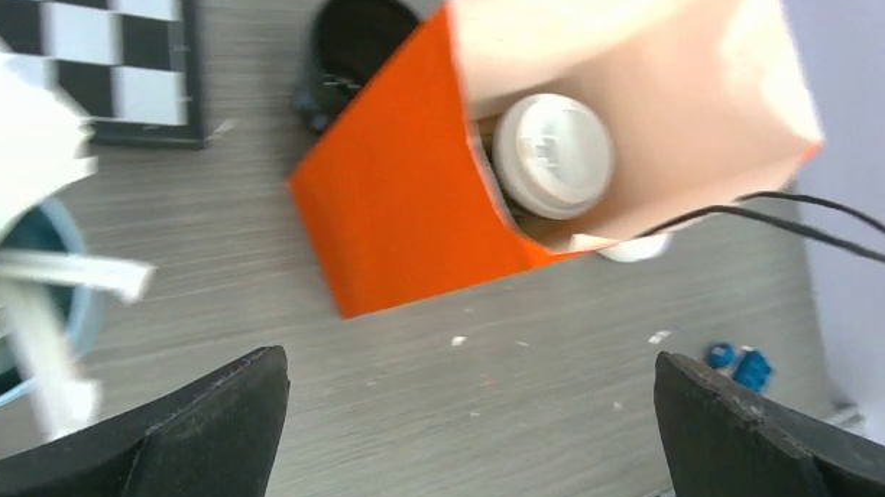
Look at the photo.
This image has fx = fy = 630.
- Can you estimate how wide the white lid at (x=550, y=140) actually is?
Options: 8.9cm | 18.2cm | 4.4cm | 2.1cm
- 8.9cm
